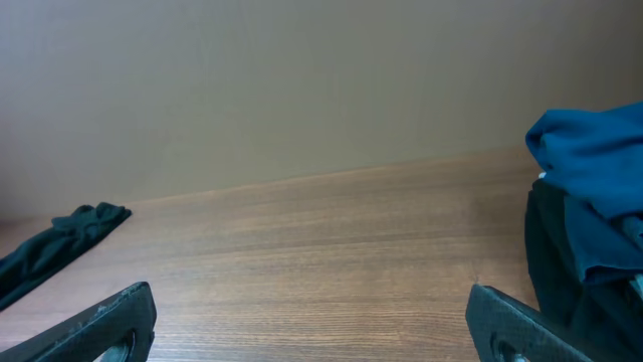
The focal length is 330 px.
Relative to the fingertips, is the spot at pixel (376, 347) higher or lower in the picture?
The spot at pixel (376, 347) is lower in the picture.
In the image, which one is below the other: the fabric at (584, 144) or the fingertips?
In the image, the fingertips are below the fabric at (584, 144).
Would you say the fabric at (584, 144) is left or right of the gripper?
It's right for the fabric at (584, 144).
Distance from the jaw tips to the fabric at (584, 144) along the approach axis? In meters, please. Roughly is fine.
Roughly 0.20 meters ahead of the tips.
